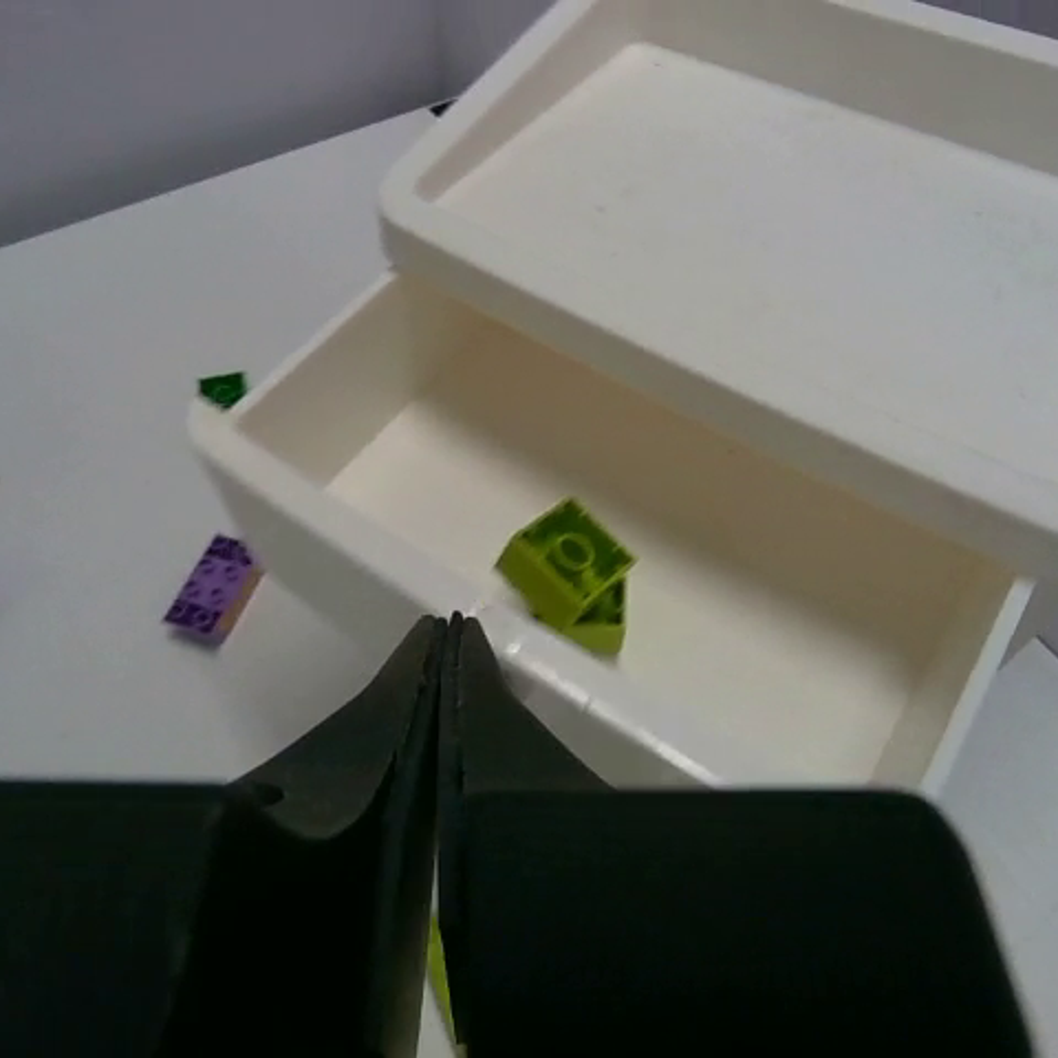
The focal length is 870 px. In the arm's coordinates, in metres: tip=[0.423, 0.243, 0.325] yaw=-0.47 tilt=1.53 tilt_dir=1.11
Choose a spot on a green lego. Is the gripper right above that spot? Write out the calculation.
Green lego: pixel (560, 560)
Going straight down, the gripper lands at: (468, 979)
Error right in the image ~ 0.030 m
Error up in the image ~ 0.085 m
Image right, in the arm's axes = (cos(yaw), sin(yaw)) = (cos(-0.47), sin(-0.47)) = (0.892, -0.453)
Image up, in the arm's axes = (-sin(yaw), cos(yaw)) = (0.453, 0.892)
Move = error right * image right + error up * image up = 0.030 * (0.892, -0.453) + 0.085 * (0.453, 0.892) = (0.065, 0.062) m
Target = tip + move = (0.423, 0.243) + (0.065, 0.062) = (0.488, 0.305) m
Distance to move = sqrt(0.065**2 + 0.062**2) = 0.090 m
Lined up (within 0.02 m)? 0.090 >= 0.02, so no
